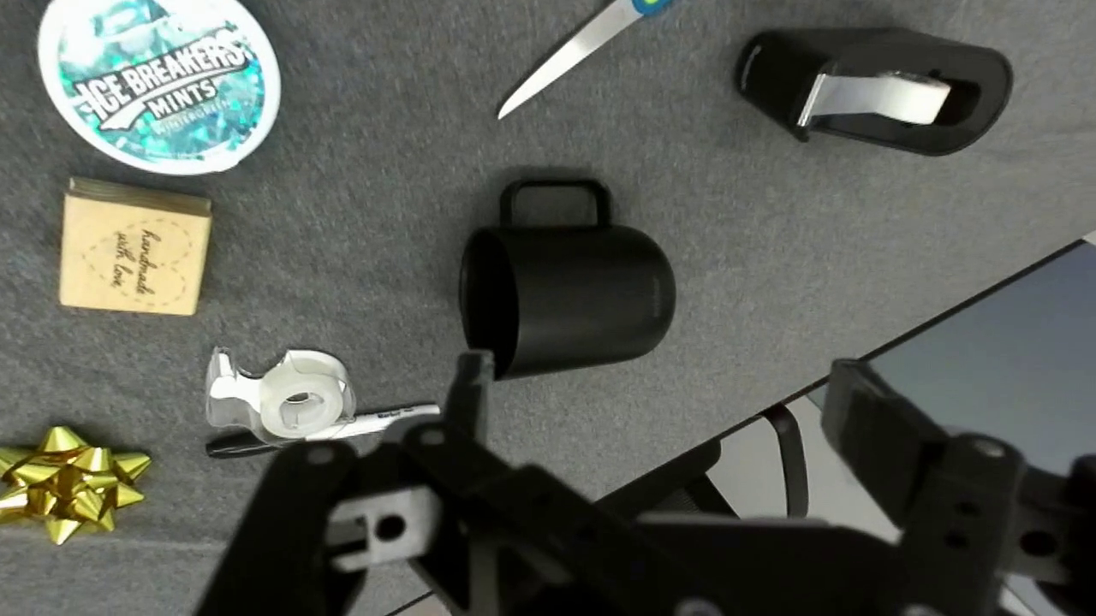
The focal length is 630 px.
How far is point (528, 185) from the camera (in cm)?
35.2
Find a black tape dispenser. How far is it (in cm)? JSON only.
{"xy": [873, 89], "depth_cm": 33.1}
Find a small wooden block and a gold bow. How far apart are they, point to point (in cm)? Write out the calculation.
Small wooden block: at (133, 249), depth: about 26.6 cm
Gold bow: at (69, 482), depth: about 32.2 cm
Difference in the image plane: about 13.4 cm
Depth difference = 32.2 - 26.6 = 5.6 cm
Distance = sqrt(difference in the image plane^2 + depth difference^2) = sqrt(13.4^2 + 5.6^2) = 14.5 cm
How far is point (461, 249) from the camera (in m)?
0.366
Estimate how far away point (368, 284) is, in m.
0.354
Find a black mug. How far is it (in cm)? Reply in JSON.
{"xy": [591, 294], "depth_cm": 31.9}
